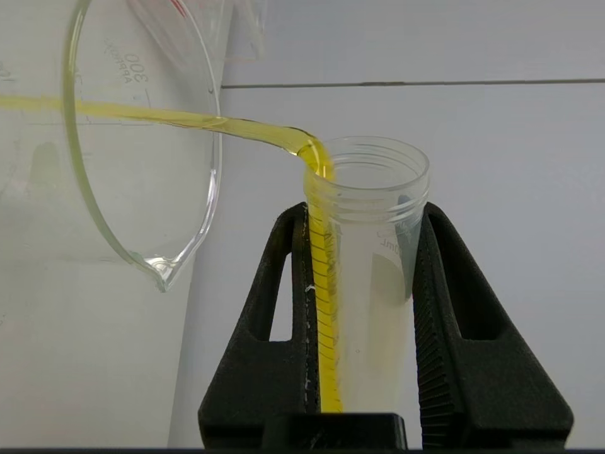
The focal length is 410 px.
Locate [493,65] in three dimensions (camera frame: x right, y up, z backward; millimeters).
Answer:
(198, 167, -414)

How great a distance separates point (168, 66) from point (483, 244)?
0.308 metres

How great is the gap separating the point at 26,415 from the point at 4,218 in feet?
0.310

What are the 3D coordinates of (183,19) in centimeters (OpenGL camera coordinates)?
(-8.7, 15.2, -30.7)

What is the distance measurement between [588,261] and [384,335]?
280mm

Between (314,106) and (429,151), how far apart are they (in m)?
0.128

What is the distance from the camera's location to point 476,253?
1.183 ft

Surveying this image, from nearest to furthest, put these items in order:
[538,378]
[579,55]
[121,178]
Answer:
[538,378], [121,178], [579,55]

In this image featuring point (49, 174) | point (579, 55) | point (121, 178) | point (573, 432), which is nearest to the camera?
point (49, 174)

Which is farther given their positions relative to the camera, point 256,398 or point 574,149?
point 574,149

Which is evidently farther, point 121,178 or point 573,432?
point 573,432

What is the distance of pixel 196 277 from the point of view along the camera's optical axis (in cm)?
39.6

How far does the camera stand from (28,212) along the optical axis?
20.1 centimetres

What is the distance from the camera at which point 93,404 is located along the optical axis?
24.9 cm

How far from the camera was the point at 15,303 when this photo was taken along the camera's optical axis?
0.194 meters

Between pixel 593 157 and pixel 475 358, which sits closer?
pixel 475 358

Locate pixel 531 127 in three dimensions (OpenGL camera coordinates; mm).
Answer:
(224, 97, -388)

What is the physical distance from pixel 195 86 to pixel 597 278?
1.306 ft

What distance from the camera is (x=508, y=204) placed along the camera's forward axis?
369mm

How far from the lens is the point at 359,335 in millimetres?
167

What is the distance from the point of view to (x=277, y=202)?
40.6 cm

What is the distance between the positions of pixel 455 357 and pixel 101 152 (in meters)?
0.235

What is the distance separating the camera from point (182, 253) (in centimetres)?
36.4
